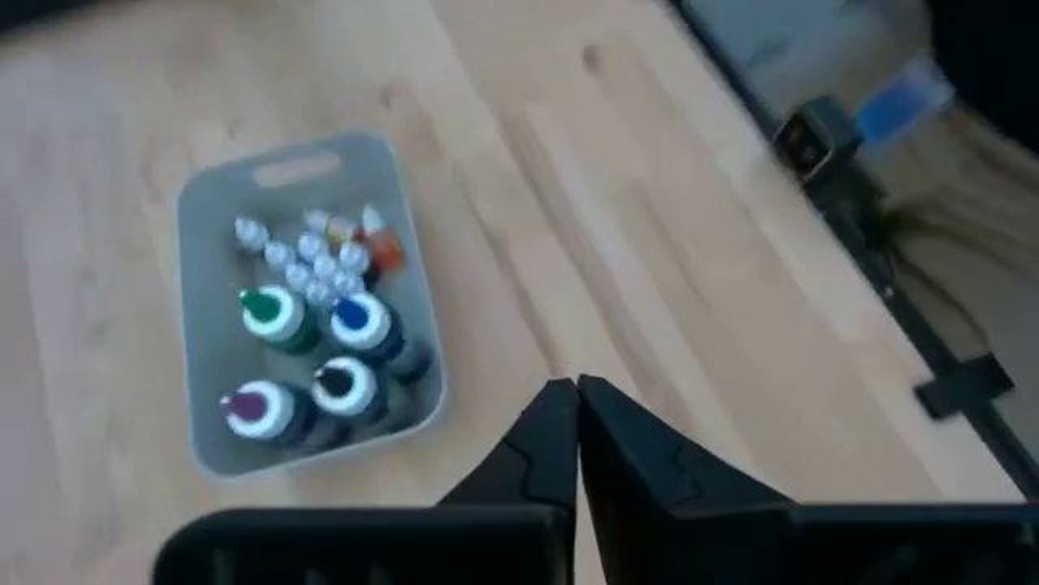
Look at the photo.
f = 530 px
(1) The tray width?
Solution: Approximately 14.9 centimeters.
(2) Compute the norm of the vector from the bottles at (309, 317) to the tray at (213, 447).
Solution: 8.4 centimeters or so.
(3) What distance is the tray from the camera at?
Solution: It's about 28.0 centimeters away.
